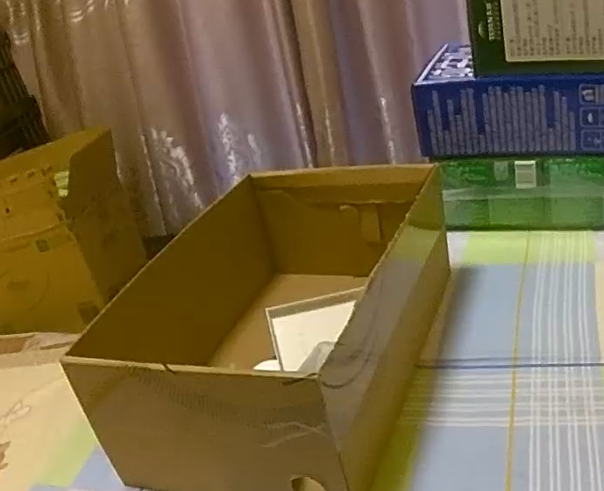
**depth from camera for point (54,287)
I need it in feet. Tell me briefly.**
Looks like 4.5 ft.

**Can you tell how far point (393,264) is from the camera in feet? Answer in a sentence.**
Its depth is about 1.6 ft.

**Let me know the depth of point (469,10). I need it in feet. Tell me briefly.**
About 2.1 ft.

